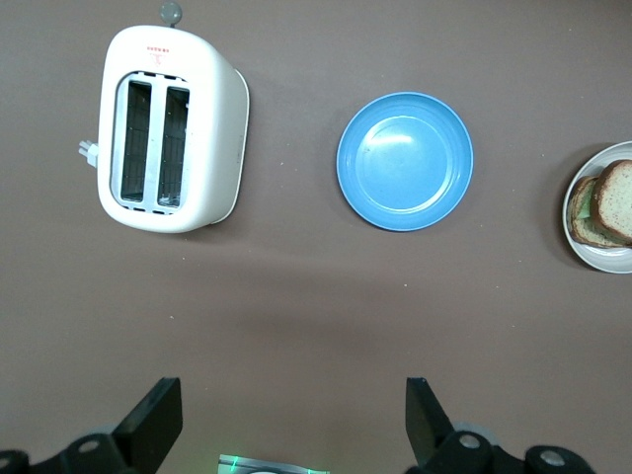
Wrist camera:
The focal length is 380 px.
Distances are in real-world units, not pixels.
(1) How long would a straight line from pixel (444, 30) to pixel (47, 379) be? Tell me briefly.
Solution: Best guess: 83.9 centimetres.
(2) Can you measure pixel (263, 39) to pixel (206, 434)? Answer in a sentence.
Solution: I get 64.5 centimetres.
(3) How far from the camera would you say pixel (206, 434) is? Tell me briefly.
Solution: Looks like 65.8 centimetres.
